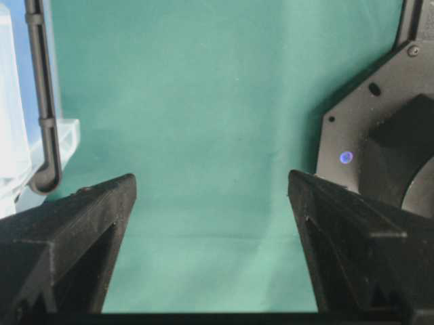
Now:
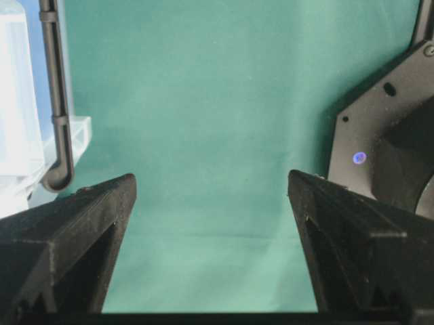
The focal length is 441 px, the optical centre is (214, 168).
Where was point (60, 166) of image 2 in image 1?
[48, 168]
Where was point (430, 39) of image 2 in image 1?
[414, 39]
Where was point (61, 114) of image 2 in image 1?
[48, 117]
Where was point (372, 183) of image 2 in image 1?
[359, 182]
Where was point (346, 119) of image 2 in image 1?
[332, 119]
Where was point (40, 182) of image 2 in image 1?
[27, 184]
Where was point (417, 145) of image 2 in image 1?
[402, 144]
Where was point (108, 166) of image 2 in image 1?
[97, 168]
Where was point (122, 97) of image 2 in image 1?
[110, 99]
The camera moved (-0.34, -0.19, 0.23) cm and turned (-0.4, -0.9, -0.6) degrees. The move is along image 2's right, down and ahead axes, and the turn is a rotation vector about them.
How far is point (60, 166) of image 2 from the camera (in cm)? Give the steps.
In image 1: (48, 168)
Lens distortion: small
Without the rotation = (48, 168) rotated by (0.4, 0.9, 0.6) degrees = (56, 163)
Disparity in x = 56 - 60 = -4 px, too small to triangulate
Depth by eye ~ 27.1 cm
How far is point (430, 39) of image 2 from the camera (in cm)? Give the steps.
In image 1: (414, 39)
Lens distortion: small
Without the rotation = (414, 39) rotated by (0.4, 0.9, 0.6) degrees = (424, 37)
Disparity in x = 424 - 430 = -6 px, too small to triangulate
Depth by eye ~ 32.9 cm
